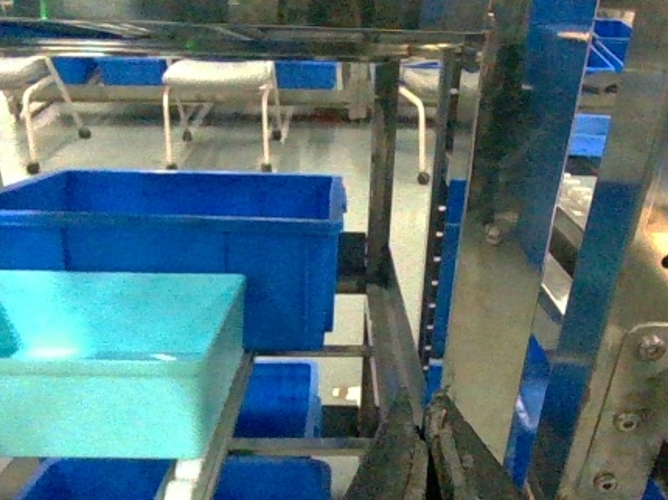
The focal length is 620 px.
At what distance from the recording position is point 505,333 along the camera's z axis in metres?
0.267

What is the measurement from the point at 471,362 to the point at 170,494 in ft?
1.177

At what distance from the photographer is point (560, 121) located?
220 mm

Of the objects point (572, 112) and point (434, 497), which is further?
point (572, 112)

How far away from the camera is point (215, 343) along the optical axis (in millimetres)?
585

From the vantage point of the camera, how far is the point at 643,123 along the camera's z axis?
0.263 metres

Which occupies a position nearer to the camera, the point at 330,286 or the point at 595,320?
the point at 595,320

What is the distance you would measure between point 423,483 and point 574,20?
0.179 m

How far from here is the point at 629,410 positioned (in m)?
0.326

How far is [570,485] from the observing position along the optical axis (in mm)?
356

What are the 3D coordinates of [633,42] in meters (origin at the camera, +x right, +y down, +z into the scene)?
(0.131, -0.091, 0.267)

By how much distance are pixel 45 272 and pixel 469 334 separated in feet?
2.085

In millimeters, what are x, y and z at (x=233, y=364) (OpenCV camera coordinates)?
(-111, 128, 704)

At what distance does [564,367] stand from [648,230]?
4.05 inches

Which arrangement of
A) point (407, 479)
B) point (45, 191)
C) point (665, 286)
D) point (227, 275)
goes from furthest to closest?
point (45, 191) → point (227, 275) → point (665, 286) → point (407, 479)

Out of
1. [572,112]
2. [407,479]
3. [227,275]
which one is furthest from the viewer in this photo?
[227,275]

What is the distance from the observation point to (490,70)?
21.6 centimetres

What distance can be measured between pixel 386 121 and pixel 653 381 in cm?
74.2

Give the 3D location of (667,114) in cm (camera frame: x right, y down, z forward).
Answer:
(13.8, -5.6, 25.2)

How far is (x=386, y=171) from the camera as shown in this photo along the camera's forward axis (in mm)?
1030

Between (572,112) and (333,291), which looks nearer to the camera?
(572,112)

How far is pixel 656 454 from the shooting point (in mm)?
340

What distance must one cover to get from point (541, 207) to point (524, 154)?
0.023m
